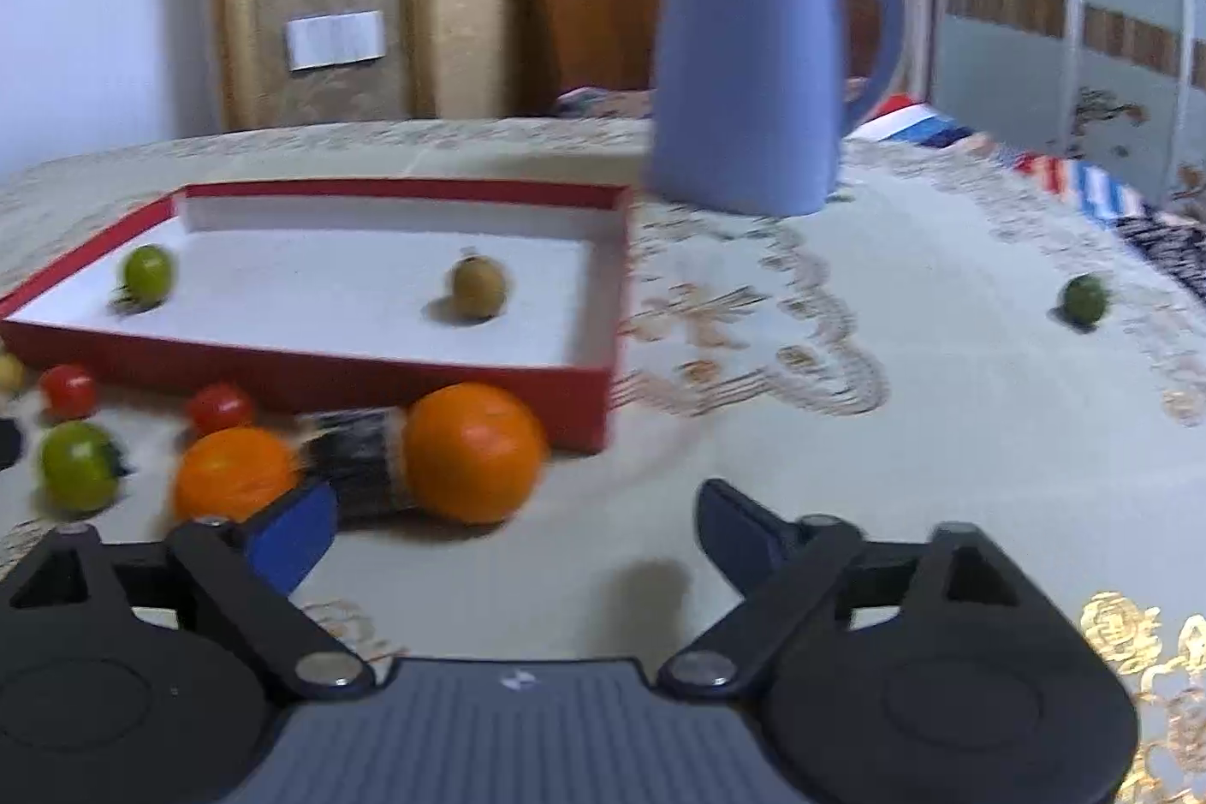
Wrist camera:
**Question:** From the camera's view, would pushing the blue jug on its right side make it slide toward the orange at (x=474, y=446)?
**Answer:** yes

**Question:** Switching sharp focus from the blue jug to the green fruit at (x=80, y=458), should the focus distance move nearer or farther?
**Answer:** nearer

**Question:** In the horizontal range covered by the orange at (x=474, y=446) and the blue jug, is the blue jug at the right or left end?
**Answer:** right

**Question:** If I flick the green fruit at (x=80, y=458) sideways toward whichever left-or-right border of the image is farthest, does it go right or left?
**Answer:** right

**Question:** If one sentence says the green tomato at (x=146, y=272) is not left of centre and another says the green tomato at (x=146, y=272) is not right of centre, which sentence is wrong, the first or the second?
**Answer:** the first

**Question:** Is there more horizontal room between the green fruit at (x=80, y=458) and the left edge of the photo than between it and the right edge?
**Answer:** no

